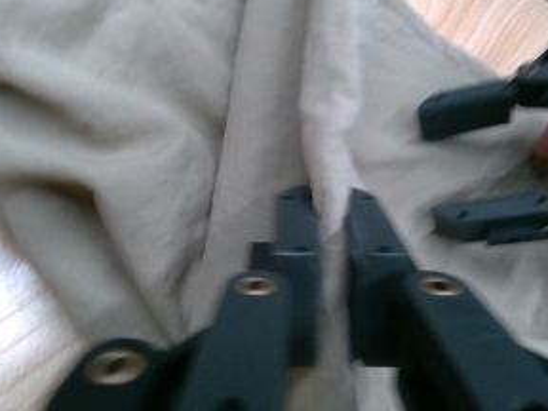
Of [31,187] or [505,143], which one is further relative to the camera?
[505,143]

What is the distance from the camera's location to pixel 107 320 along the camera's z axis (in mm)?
104

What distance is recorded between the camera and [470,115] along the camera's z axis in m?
0.178

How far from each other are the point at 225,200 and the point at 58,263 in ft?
0.167

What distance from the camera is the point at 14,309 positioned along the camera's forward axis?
127mm

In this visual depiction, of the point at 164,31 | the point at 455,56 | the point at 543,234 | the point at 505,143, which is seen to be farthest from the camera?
the point at 455,56

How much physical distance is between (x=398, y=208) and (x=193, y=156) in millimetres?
85

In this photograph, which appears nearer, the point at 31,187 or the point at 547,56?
the point at 31,187

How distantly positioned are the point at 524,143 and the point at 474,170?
0.119ft

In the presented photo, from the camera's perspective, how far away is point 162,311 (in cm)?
10.8

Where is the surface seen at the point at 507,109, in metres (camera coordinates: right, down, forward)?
(0.100, -0.041, 0.173)

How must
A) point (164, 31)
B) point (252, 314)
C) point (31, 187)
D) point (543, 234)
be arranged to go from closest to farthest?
point (252, 314)
point (31, 187)
point (543, 234)
point (164, 31)

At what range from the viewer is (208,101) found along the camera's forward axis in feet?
0.532

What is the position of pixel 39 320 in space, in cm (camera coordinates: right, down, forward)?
(-7.1, 3.5, 12.6)

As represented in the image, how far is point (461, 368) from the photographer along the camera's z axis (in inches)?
2.06

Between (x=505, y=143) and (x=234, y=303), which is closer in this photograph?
(x=234, y=303)

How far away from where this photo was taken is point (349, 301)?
0.084 meters

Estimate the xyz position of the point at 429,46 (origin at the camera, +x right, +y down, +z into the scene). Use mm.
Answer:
(85, -87, 221)

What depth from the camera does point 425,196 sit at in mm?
174

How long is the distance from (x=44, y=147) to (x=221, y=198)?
54mm

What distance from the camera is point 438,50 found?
22.2 centimetres

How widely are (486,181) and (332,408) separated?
5.70 inches
